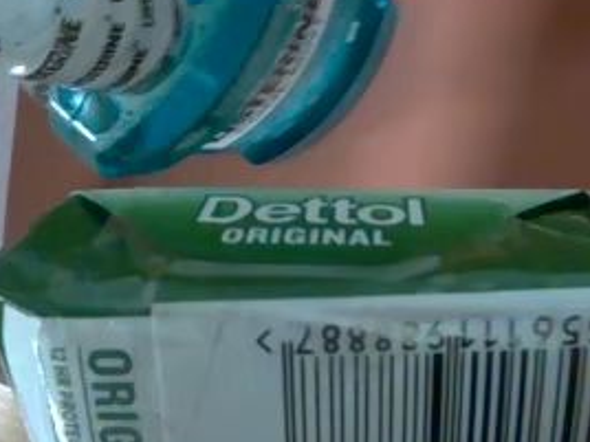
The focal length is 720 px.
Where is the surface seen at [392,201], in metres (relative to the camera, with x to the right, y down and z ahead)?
(0.009, -0.002, 0.067)

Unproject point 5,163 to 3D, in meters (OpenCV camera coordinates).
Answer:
(-0.095, -0.019, 0.236)

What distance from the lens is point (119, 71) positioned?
13.4cm

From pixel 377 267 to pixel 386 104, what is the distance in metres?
0.23

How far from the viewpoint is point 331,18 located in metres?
0.21

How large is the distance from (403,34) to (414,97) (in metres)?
0.02

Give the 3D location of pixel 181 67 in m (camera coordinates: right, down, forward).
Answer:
(-0.024, -0.033, 0.155)

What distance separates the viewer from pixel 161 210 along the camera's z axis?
0.222ft

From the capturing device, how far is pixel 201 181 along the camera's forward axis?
305mm

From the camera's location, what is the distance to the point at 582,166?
255 millimetres

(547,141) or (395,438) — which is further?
(547,141)

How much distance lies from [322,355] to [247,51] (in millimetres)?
123

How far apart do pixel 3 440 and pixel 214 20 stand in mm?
289

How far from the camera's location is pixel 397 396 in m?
0.05

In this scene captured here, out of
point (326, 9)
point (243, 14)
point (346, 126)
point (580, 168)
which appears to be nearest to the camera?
point (243, 14)

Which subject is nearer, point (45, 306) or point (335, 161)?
point (45, 306)

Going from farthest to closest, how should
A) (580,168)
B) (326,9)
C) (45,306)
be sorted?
(580,168) → (326,9) → (45,306)

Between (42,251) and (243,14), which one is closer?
(42,251)

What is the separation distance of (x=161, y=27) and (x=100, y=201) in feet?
0.25

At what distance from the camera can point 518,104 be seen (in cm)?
26.0

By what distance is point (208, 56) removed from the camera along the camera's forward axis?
0.16m

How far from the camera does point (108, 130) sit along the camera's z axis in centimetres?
16.4

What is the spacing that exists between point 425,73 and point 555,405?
228 mm
